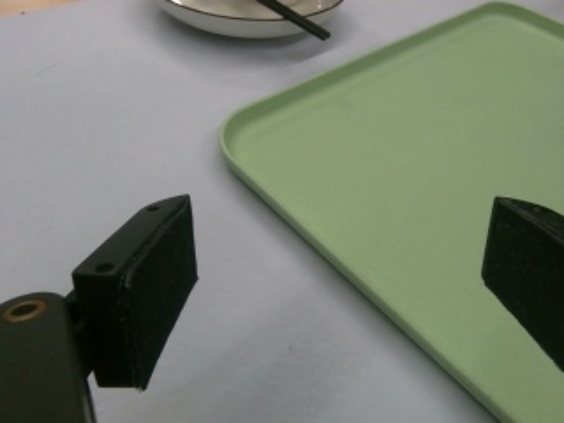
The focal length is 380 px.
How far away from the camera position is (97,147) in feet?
0.75

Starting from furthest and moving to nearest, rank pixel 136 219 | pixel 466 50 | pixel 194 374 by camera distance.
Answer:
pixel 466 50, pixel 194 374, pixel 136 219

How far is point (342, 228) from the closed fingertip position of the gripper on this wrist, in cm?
8.9

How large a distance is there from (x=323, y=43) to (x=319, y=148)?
0.14 m

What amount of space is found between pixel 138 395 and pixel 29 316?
96 mm

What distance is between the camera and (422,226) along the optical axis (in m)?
0.20

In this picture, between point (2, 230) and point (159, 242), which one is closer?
point (159, 242)

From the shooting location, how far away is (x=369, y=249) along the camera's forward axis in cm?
19.1

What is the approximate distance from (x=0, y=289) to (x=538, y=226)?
0.20 m

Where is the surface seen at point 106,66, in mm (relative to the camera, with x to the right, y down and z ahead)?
(-127, -106, 283)

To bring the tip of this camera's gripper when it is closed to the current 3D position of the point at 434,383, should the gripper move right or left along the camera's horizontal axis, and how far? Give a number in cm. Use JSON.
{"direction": "right", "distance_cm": 4.8}

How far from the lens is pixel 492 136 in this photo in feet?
0.85

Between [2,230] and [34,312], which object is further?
[2,230]

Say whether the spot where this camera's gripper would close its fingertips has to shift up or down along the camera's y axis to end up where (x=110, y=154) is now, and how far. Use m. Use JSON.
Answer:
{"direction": "up", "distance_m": 0.035}

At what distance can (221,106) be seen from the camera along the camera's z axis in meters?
0.26

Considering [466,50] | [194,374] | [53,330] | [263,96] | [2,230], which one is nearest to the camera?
[53,330]

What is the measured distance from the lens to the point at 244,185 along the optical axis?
218mm

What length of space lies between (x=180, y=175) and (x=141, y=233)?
14.4 cm

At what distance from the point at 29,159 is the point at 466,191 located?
25.2 cm

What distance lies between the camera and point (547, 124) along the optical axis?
275 mm

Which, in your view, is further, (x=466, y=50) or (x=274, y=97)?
(x=466, y=50)

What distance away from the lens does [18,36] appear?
30.1 centimetres

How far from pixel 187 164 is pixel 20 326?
6.65 inches

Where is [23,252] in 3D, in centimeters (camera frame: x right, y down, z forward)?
(-11.9, 1.9, 18.2)

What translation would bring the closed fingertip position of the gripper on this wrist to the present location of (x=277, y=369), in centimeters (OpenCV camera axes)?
(-1.7, 6.2, 4.5)

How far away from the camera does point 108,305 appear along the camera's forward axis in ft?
0.22

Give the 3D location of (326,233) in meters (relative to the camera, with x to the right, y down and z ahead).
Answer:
(0.023, 0.011, 0.195)
